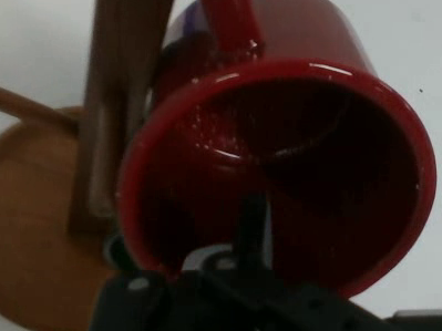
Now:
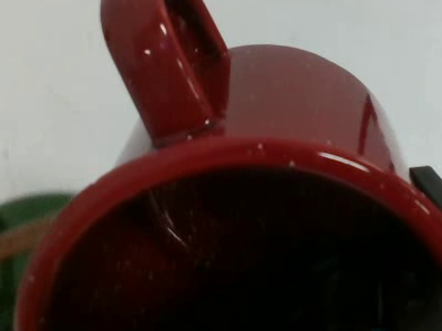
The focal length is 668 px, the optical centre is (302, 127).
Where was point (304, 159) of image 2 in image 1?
moved
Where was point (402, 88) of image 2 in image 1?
out of view
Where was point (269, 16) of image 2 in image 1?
out of view
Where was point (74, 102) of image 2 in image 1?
hidden
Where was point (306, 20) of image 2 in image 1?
out of view
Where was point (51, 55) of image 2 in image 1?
out of view
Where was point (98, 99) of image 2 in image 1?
hidden
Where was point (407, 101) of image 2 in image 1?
out of view
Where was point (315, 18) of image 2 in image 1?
out of view
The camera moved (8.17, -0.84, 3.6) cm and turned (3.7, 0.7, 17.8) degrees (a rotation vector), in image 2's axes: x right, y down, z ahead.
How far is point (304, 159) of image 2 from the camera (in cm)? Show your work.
In image 1: it moved, so can't triangulate
Depth by eye ≈ 11.8 cm
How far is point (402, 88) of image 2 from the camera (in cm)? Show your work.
In image 1: out of view, so can't triangulate
Depth by eye ≈ 52.7 cm
